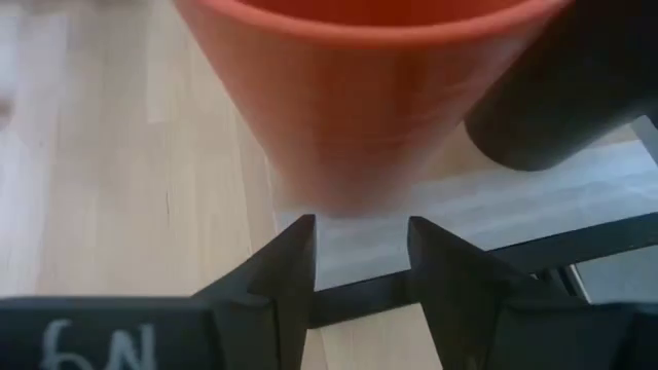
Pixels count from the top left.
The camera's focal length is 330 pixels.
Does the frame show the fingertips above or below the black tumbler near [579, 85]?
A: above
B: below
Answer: B
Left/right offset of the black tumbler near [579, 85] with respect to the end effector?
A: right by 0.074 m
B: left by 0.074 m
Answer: A
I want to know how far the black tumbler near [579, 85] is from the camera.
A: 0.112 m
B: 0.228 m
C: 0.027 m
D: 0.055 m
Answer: A
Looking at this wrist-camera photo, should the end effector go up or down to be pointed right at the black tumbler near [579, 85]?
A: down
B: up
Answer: B
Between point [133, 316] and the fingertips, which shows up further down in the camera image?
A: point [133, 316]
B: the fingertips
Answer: A
